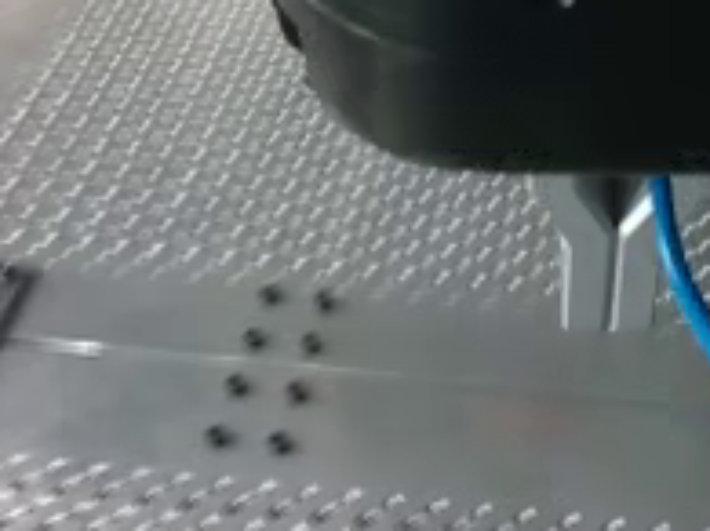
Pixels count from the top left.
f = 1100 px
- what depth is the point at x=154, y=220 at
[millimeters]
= 650
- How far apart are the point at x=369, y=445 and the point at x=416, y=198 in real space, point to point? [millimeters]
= 169
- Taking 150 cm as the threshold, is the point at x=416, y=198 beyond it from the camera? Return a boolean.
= False
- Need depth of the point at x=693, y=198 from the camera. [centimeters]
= 61.4
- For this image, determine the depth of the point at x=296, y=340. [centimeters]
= 57.6
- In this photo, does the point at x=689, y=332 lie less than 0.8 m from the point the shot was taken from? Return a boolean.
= True
